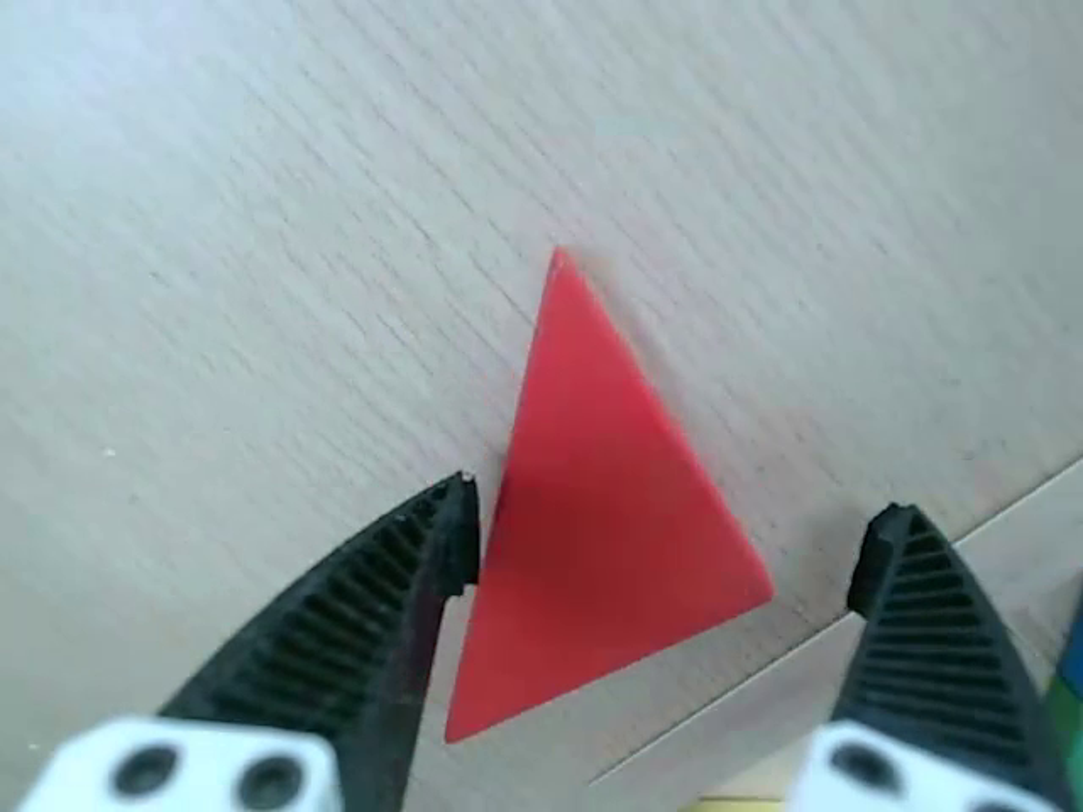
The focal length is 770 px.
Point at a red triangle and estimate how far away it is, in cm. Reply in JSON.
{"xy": [618, 557], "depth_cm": 12.9}
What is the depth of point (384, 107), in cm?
10.9
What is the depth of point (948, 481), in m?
0.129
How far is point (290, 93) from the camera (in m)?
0.109
